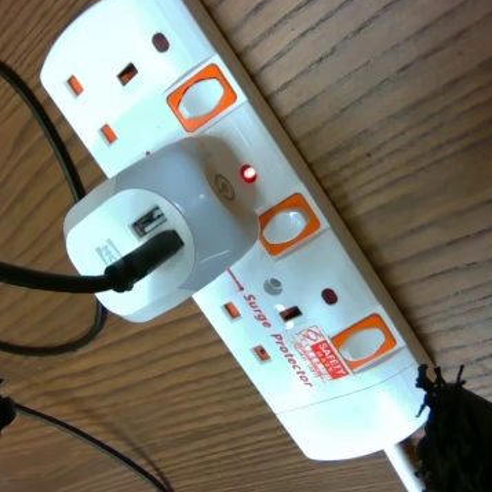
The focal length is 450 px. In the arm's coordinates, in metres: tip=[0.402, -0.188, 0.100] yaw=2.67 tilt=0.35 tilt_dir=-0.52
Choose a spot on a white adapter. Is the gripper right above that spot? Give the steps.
White adapter: pixel (215, 228)
Spot straight below the gripper: (294, 254)
Error right in the picture ≈ -0.019 m
Error up in the picture ≈ 0.020 m
Picture right, in the arm's axes = (cos(yaw), sin(yaw)) = (cos(2.67), sin(2.67)) = (-0.891, 0.454)
Picture up, in the arm's axes = (-sin(yaw), cos(yaw)) = (-0.454, -0.891)
Move = error right · picture right + error up · picture up = -0.019 · (-0.891, 0.454) + 0.020 · (-0.454, -0.891) = (0.008, -0.026) m
Goal = tip + move = (0.402, -0.188) + (0.008, -0.026) = (0.410, -0.214) m
Length of the move = √(0.008² + (-0.026)²) = 0.027 m
Lined up (within 0.02 m)? 0.027 ≥ 0.02, so no
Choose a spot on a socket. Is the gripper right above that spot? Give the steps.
Socket: pixel (331, 339)
Spot straight below the gripper: (294, 254)
Error right in the picture ≈ 0.017 m
Error up in the picture ≈ -0.033 m
Picture right, in the arm's axes = (cos(yaw), sin(yaw)) = (cos(2.67), sin(2.67)) = (-0.891, 0.454)
Picture up, in the arm's axes = (-sin(yaw), cos(yaw)) = (-0.454, -0.891)
Move = error right · picture right + error up · picture up = 0.017 · (-0.891, 0.454) + (-0.033) · (-0.454, -0.891) = (0.000, 0.037) m
Goal = tip + move = (0.402, -0.188) + (0.000, 0.037) = (0.402, -0.151) m
Length of the move = √(0.000² + 0.037²) = 0.037 m
Lined up (within 0.02 m)? 0.037 ≥ 0.02, so no
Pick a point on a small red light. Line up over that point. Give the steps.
Small red light: pixel (250, 174)
Spot straight below the gripper: (294, 254)
Error right in the picture ≈ -0.018 m
Error up in the picture ≈ 0.028 m
Picture right, in the arm's axes = (cos(yaw), sin(yaw)) = (cos(2.67), sin(2.67)) = (-0.891, 0.454)
Picture up, in the arm's axes = (-sin(yaw), cos(yaw)) = (-0.454, -0.891)
Move = error right · picture right + error up · picture up = -0.018 · (-0.891, 0.454) + 0.028 · (-0.454, -0.891) = (0.003, -0.033) m
Goal = tip + move = (0.402, -0.188) + (0.003, -0.033) = (0.405, -0.221) m
Length of the move = √(0.003² + (-0.033)²) = 0.033 m
Lined up before moving (within 0.02 m)? 0.033 ≥ 0.02, so no
